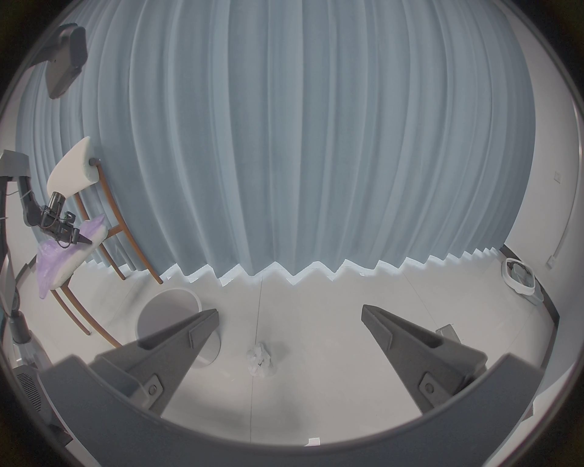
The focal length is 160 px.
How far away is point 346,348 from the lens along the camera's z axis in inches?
17.97

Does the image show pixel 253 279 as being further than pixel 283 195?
Yes

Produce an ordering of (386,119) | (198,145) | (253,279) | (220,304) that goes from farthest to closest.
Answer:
(253,279)
(220,304)
(198,145)
(386,119)

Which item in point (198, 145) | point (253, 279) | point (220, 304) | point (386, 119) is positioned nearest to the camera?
point (386, 119)

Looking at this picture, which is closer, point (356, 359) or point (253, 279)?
point (356, 359)

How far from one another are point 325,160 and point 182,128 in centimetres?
49.2

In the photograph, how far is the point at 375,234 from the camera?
65.7cm

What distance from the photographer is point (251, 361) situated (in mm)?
416

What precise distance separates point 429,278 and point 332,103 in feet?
2.97

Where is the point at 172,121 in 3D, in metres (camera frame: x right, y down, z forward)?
(-0.386, -0.366, 0.365)

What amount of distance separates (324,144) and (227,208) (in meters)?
0.45

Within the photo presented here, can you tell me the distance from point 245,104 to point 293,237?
50.0 cm

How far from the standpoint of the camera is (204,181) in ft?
1.72

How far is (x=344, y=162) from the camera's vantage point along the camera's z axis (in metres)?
0.50

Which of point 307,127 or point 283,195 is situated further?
point 283,195

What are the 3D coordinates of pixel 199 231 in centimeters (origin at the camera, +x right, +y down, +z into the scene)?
(-36.4, -1.4, 57.5)

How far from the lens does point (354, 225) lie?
625mm

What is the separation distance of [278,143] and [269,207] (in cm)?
26.2

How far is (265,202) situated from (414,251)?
787 mm

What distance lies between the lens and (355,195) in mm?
537

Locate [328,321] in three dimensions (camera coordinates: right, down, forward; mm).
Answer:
(138, 329, 550)

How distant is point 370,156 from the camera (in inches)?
18.73

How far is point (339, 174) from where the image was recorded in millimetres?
528
